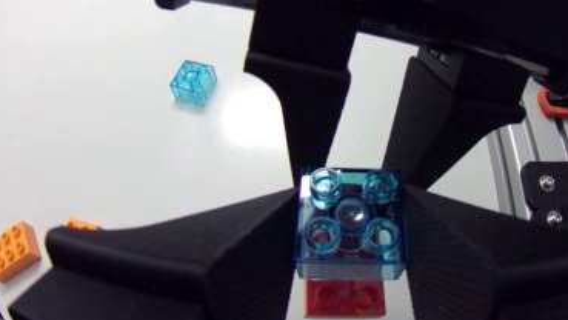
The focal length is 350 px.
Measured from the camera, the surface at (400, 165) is 133 millimeters away.
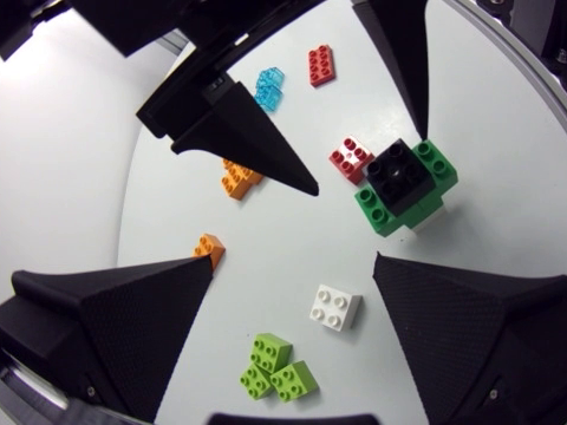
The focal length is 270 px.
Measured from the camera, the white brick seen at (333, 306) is 202 millimeters away.
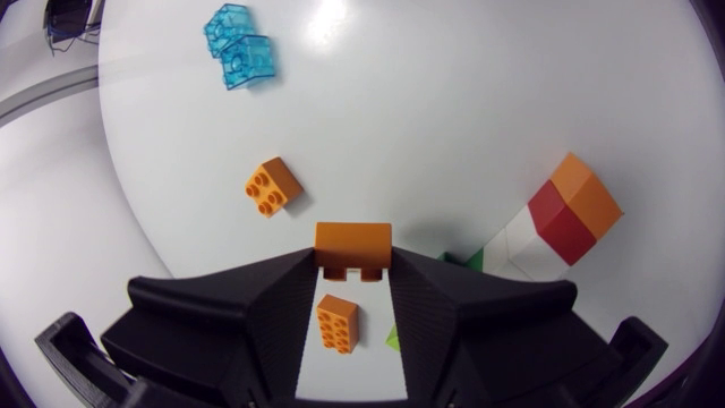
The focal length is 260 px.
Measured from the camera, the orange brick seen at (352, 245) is 106 millimeters away.
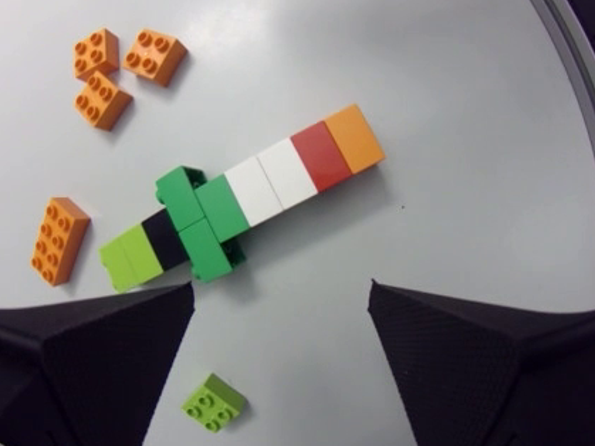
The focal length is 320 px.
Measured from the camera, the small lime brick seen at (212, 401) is 184 millimeters away.
